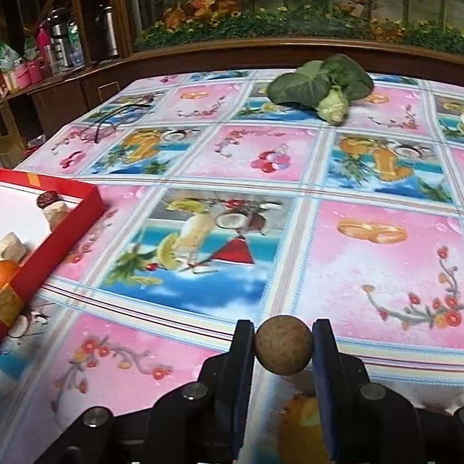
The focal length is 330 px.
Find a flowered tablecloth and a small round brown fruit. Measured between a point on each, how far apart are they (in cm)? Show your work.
Flowered tablecloth: pixel (390, 244), depth: about 23.5 cm
Small round brown fruit: pixel (284, 345), depth: about 10.3 cm
Gap across the image: about 8.8 cm
Depth gap = 23.5 - 10.3 = 13.2 cm
Distance = sqrt(gap across the image^2 + depth gap^2) = sqrt(8.8^2 + 13.2^2) = 15.9 cm
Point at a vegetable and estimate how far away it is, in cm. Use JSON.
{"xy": [327, 85], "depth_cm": 37.4}
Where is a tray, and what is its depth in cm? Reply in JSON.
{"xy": [67, 223], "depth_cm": 23.5}
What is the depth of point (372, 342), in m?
0.178
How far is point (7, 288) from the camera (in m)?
0.178
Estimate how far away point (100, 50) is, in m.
1.231
